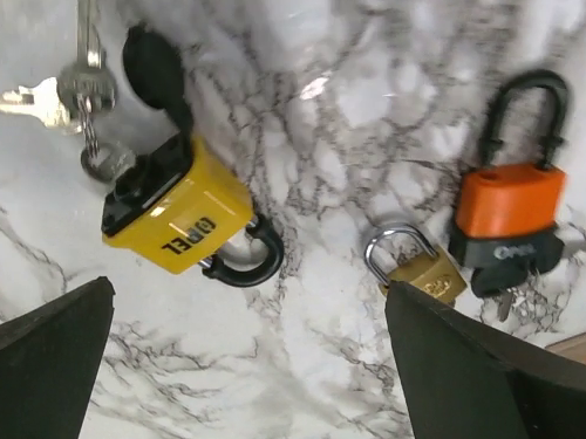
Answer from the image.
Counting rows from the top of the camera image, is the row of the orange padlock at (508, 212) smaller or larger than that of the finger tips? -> The row number is smaller for the orange padlock at (508, 212).
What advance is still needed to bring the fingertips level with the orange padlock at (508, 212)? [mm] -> Approx. 52 millimeters.
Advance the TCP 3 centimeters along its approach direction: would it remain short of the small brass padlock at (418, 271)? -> Yes
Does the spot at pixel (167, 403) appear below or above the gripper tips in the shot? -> The spot at pixel (167, 403) appears below the gripper tips in the shot.
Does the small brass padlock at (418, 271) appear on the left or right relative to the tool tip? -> Should be right.
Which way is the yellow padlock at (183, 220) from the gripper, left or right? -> Pretty sure it's left.
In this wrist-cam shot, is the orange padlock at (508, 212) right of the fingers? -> Yes
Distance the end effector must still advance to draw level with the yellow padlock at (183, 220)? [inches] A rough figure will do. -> 1 inch forward.
